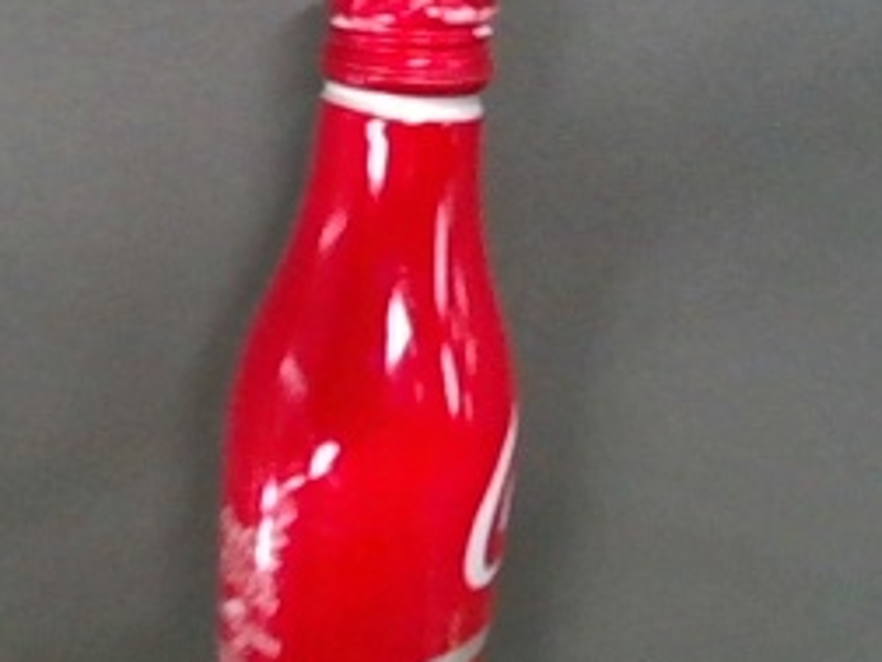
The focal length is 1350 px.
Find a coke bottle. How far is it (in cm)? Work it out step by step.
Pixel: (372, 408)
Edge pixels: (227, 475), (509, 502)
Span in pixels = sqrt((509 - 227)^2 + (502 - 475)^2) = 283 px
Real span ≈ 4.8 cm
Depth = focal length * real span / span in pixels = 1350 * 4.8 / 283 = 22.9 cm
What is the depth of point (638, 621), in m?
0.283
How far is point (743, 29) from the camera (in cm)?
25.0
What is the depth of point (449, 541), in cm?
22.5
